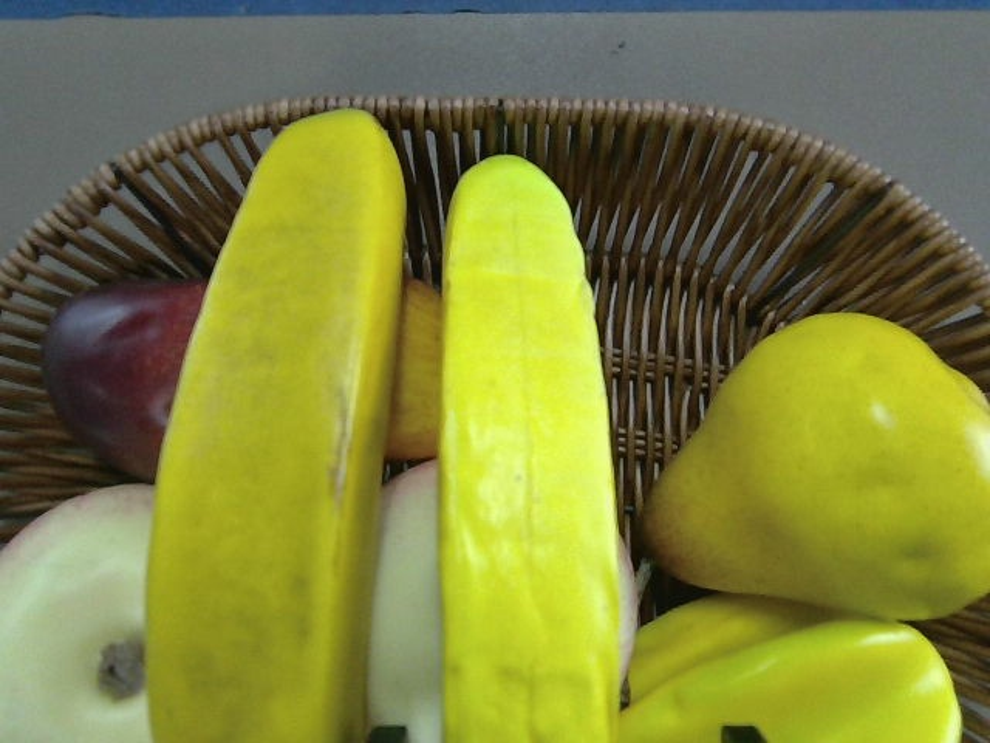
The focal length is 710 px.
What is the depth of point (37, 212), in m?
0.243
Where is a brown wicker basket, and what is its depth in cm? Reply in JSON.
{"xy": [730, 225], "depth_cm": 21.3}
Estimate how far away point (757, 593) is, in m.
0.187
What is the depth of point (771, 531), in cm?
16.9
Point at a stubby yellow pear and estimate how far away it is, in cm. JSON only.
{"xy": [829, 480], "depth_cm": 15.7}
